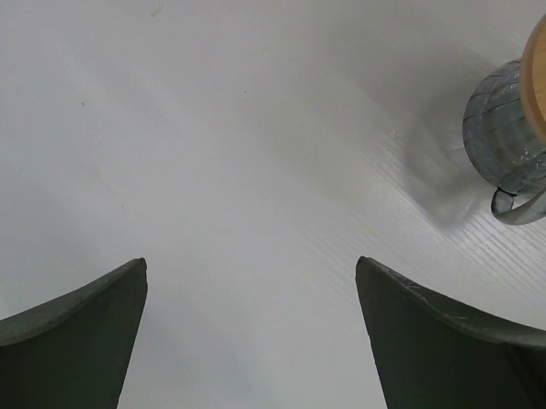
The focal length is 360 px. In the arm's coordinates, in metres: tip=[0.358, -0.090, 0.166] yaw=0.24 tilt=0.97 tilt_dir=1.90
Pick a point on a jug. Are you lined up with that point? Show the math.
Jug: pixel (504, 124)
Where the gripper would land, going straight down: (275, 258)
Error right in the image ≈ 0.157 m
Error up in the image ≈ 0.089 m
Image right, in the arm's axes = (cos(yaw), sin(yaw)) = (cos(0.24), sin(0.24)) = (0.971, 0.238)
Image up, in the arm's axes = (-sin(yaw), cos(yaw)) = (-0.238, 0.971)
Move = error right × image right + error up × image up = 0.157 × (0.971, 0.238) + 0.089 × (-0.238, 0.971) = (0.131, 0.124) m
Goal = tip + move = (0.358, -0.090) + (0.131, 0.124) = (0.489, 0.034) m
Length of the move = √(0.131² + 0.124²) = 0.180 m
Lined up (within 0.02 m)? 0.180 ≥ 0.02, so no
